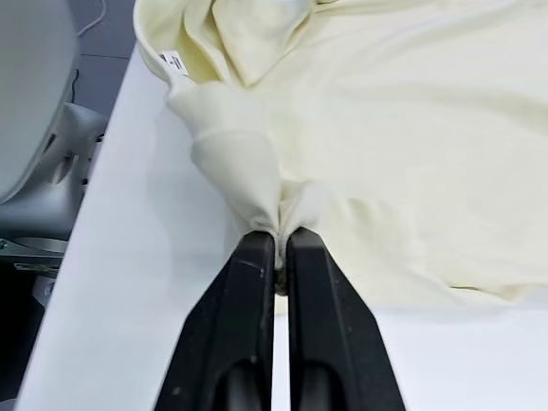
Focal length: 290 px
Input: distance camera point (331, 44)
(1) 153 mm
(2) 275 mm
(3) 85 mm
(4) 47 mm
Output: (2)
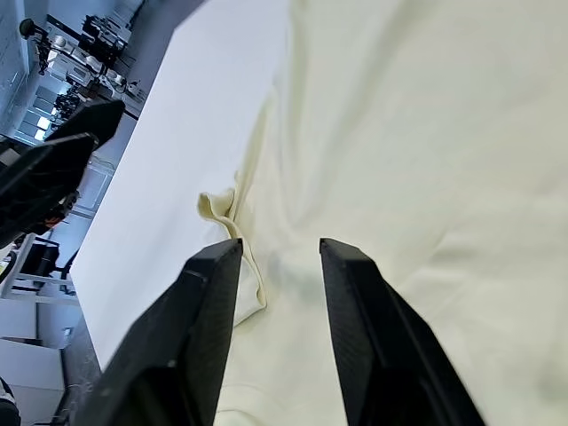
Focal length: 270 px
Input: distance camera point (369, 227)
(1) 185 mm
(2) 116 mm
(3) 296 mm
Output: (1)
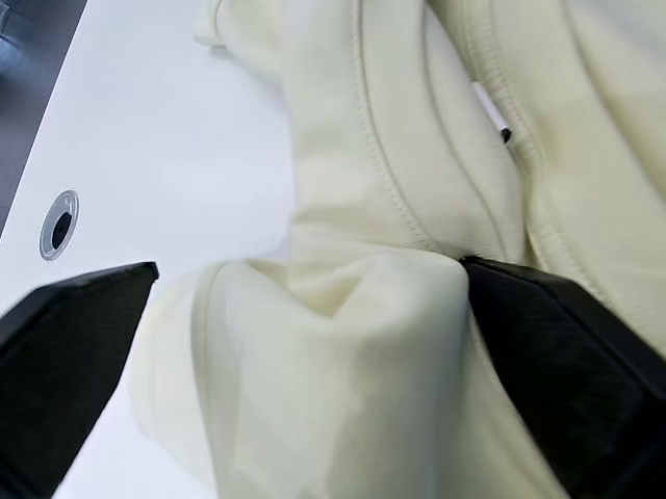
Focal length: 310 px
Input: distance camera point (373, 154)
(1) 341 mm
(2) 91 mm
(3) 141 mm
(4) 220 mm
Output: (2)
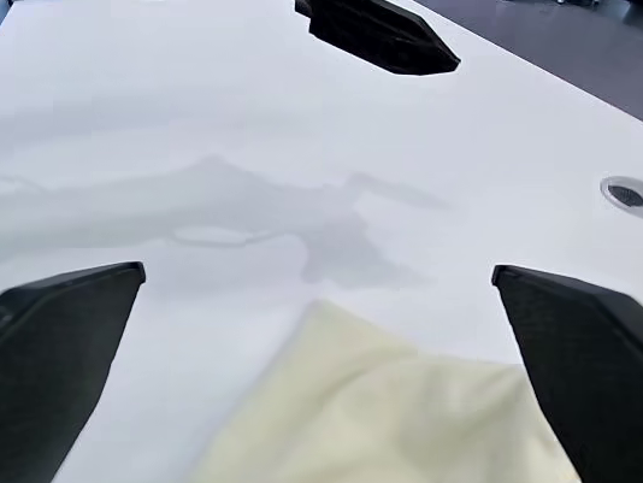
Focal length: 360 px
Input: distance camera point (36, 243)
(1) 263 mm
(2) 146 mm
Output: (1)
